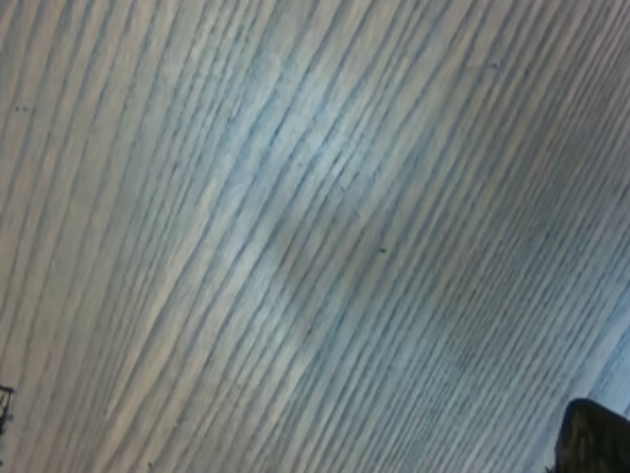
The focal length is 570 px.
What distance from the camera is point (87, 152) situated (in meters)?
0.24

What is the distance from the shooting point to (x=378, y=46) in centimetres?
21.7

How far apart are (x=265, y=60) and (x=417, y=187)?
0.255 ft

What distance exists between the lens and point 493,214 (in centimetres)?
21.9

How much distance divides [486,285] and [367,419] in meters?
0.07

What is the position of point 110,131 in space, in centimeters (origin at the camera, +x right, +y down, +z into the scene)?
(-8.8, -4.5, 23.9)

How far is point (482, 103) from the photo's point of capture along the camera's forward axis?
0.701 ft

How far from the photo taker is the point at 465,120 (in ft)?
0.71

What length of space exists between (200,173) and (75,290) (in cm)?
8.0

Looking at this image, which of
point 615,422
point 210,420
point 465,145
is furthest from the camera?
point 210,420

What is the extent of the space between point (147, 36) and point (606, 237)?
0.19 metres

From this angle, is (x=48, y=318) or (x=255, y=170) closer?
(x=255, y=170)

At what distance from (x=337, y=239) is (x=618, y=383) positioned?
0.384 feet

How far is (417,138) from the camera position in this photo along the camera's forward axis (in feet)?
0.72

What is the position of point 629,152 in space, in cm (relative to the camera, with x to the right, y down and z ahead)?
(11.1, -3.0, 20.8)

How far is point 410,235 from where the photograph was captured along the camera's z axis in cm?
22.5

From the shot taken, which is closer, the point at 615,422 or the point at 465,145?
the point at 615,422

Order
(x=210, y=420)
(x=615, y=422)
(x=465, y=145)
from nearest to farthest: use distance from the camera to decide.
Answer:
(x=615, y=422) < (x=465, y=145) < (x=210, y=420)

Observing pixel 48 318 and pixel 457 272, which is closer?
pixel 457 272

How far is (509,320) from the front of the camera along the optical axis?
0.732 ft

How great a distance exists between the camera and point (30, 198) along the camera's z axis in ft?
0.82

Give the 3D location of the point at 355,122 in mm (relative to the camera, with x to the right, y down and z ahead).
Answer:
(15, -44, 222)

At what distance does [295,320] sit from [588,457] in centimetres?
15.6
